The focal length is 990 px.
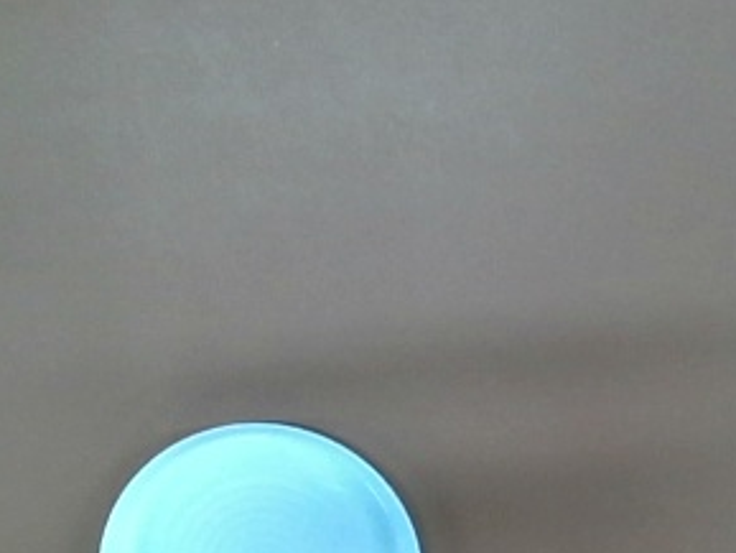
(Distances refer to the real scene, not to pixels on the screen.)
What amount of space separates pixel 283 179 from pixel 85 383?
16.2cm

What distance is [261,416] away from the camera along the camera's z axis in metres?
0.560

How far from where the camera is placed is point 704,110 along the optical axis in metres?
0.542

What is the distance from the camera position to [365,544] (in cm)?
55.6

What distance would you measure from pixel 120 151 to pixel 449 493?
26.4 centimetres

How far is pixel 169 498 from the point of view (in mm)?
557

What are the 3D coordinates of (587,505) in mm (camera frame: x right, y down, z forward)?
(127, 133, 557)

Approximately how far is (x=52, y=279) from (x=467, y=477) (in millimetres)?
259

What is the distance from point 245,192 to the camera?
552 mm

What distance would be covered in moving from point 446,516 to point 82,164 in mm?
283

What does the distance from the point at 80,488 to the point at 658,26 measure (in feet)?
1.348

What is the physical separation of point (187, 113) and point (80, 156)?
0.208ft

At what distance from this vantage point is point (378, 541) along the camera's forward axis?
0.556 meters

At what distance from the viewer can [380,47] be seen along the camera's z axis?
1.788 feet

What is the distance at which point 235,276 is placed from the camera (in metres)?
0.555

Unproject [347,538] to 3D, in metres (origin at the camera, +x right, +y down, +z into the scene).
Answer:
(-0.012, 0.152, 0.557)

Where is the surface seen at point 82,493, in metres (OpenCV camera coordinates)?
(-0.166, 0.126, 0.566)

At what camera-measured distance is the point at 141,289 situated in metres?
0.557
